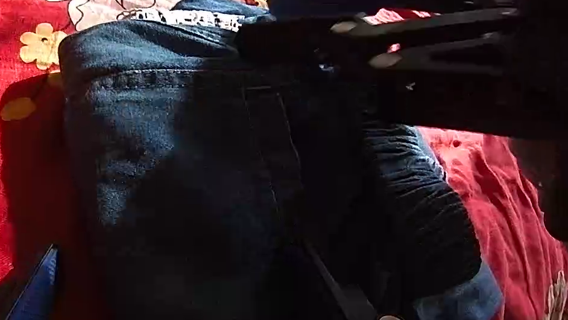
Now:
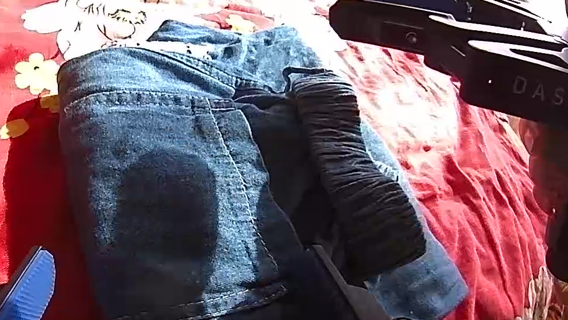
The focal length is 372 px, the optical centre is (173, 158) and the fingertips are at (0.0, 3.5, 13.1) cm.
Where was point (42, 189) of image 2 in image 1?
[49, 183]
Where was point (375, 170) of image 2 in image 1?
[431, 173]
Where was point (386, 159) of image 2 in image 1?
[430, 156]
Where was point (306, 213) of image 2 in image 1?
[354, 226]
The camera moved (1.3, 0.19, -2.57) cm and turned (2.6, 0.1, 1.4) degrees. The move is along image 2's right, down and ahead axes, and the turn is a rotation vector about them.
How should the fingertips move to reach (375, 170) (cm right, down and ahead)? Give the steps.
Match in image 1: (431, 173)
Lens distortion: too large to triangulate
Estimated depth ≈ 14.6 cm
Right of the camera ≈ 8.9 cm
Down from the camera ≈ 0.5 cm
From the fingertips = (right, down, depth) - fingertips = (8.9, 0.5, 14.6) - (0.0, 3.5, 13.1) = (8.9, -3.0, 1.5) cm
Is that point where the fingertips would close? no
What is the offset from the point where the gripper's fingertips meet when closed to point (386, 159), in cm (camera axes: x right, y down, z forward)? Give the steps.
Match in image 1: (430, 156)
Lens distortion: too large to triangulate
Estimated depth ≈ 21.0 cm
Right of the camera ≈ 13.6 cm
Down from the camera ≈ 0.1 cm
From the fingertips = (right, down, depth) - fingertips = (13.6, 0.1, 21.0) - (0.0, 3.5, 13.1) = (13.6, -3.4, 7.9) cm
Is that point where the fingertips would close? no
